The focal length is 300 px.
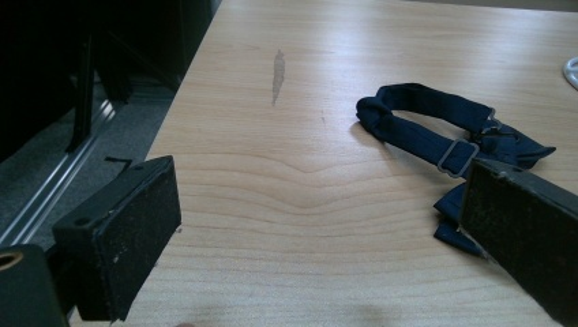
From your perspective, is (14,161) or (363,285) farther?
(14,161)

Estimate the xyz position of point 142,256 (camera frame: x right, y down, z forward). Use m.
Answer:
(-0.035, 0.022, 0.071)

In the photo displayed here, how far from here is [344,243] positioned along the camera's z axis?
0.137m

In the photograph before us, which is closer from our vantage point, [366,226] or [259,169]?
[366,226]

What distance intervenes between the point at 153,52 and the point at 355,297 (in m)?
1.368

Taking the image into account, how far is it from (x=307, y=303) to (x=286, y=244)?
2.7 cm

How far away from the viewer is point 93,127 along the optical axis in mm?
1172

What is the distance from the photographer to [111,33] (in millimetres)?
1066

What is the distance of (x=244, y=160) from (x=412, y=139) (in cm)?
9.9

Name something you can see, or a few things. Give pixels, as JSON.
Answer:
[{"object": "bow tie", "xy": [451, 141]}]

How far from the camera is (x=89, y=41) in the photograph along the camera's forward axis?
1008 mm

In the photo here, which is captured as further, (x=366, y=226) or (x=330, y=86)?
(x=330, y=86)

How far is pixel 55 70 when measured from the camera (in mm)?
971

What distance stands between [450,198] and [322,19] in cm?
27.3

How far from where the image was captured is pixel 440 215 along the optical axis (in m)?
0.152

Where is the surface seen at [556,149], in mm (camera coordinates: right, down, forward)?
(182, -10, 199)

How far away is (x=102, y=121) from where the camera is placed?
3.934 ft

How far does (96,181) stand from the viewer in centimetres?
98.3
